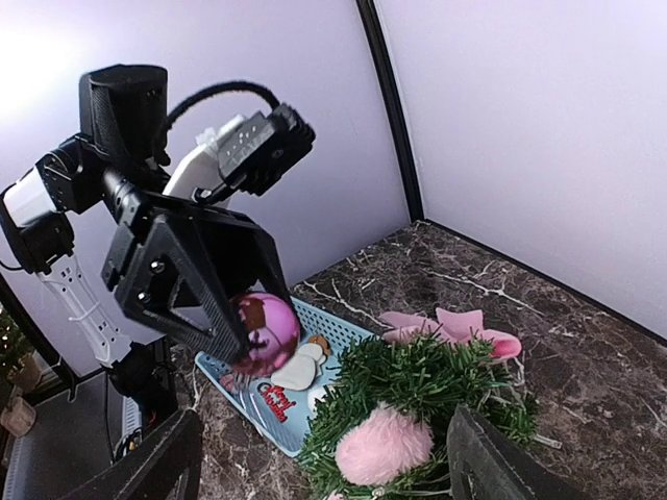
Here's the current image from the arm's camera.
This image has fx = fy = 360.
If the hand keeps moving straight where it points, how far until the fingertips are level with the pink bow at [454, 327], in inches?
6.0 in
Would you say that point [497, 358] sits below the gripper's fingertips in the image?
no
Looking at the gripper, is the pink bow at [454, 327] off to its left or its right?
right
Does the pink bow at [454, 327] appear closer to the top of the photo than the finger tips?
yes
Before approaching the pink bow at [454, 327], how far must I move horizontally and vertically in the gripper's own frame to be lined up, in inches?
4.1 in to the right; 3.3 in down
